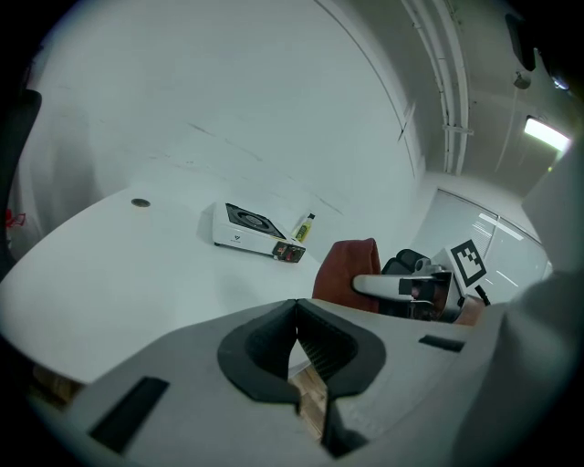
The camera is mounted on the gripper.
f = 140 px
Need depth of the cloth located at (351, 271) from the camera. [cm]
=> 18.4
How far is the spot at (276, 250) located from the cloth located at (351, 271) (cm)?
=> 31.8
What's the depth to the spot at (349, 225) (cm)?
=> 112.1
Can you tell me whether the spot at (207, 223) or the spot at (272, 335) is closer to the camera?
=> spot at (272, 335)
Which of these is closer to the viewer: the spot at (396, 220) or the spot at (178, 166)?
=> spot at (178, 166)
So is the spot at (276, 250) further from the camera than 100 centimeters, would you say?
=> No
I need the actual distance from the spot at (207, 223) to the spot at (349, 225), not the on-screen one. [cm]
=> 103.5
how far away is the spot at (232, 124) from the camera in this shot
[cm]
=> 43.6
